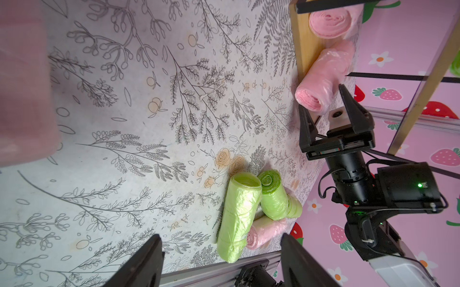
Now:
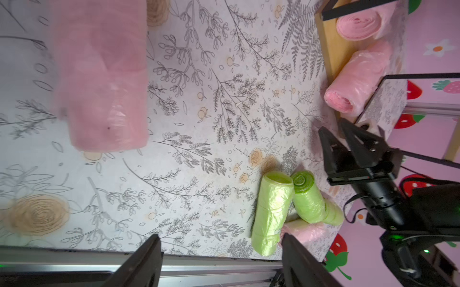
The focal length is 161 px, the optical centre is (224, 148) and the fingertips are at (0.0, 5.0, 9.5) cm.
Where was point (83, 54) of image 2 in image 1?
out of view
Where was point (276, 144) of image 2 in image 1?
[245, 143]
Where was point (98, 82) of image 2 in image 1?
out of view
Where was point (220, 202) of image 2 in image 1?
[181, 212]
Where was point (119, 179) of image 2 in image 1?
[15, 203]
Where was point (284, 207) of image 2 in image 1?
[251, 211]
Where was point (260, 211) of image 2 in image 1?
[227, 216]
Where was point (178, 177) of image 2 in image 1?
[122, 189]
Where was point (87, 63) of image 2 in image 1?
out of view
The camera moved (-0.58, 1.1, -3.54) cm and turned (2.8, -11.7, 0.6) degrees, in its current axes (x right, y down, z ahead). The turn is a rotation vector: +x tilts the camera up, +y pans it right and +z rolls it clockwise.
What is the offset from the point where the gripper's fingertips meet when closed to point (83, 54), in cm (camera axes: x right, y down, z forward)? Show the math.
In image 1: out of view, so can't triangulate
Estimated depth ≈ 9.5 cm
Right of the camera ≈ -8.3 cm
Down from the camera ≈ -5.3 cm
From the fingertips = (right, down, depth) - fingertips = (-8.3, -5.3, 9.5) - (0.0, 5.0, 9.5) = (-8.3, -10.3, 0.0) cm
Would closing now pinch that exact spot? no
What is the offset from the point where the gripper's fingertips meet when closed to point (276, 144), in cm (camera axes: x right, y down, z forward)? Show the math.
In image 1: (245, 143)
Lens distortion: small
Without the rotation = (245, 143) rotated by (-2.8, 11.7, -0.6) degrees = (280, 150)
Disparity in y = 150 - 144 = 6 px, too small to triangulate
Estimated depth ≈ 28.0 cm
Right of the camera = (x - centre x) · depth / focal length = (276 - 224) · 28.0 / 161 = 9.0 cm
Down from the camera = (y - centre y) · depth / focal length = (144 - 148) · 28.0 / 161 = -0.7 cm
From the fingertips = (right, down, depth) - fingertips = (9.0, -0.7, 28.0) - (0.0, 5.0, 9.5) = (9.0, -5.7, 18.5) cm
Would closing now pinch that exact spot? no
